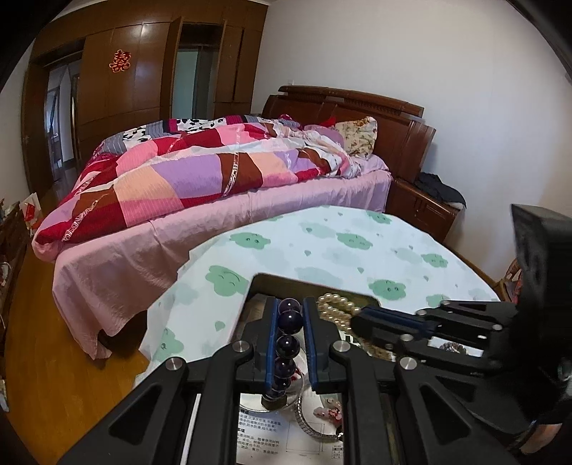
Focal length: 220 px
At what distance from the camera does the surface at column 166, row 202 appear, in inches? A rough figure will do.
About 25 in.
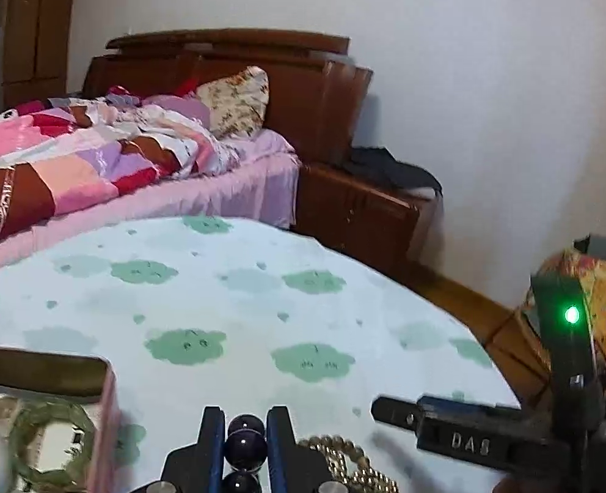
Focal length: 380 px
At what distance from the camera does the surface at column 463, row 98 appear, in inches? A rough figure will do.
About 60 in.
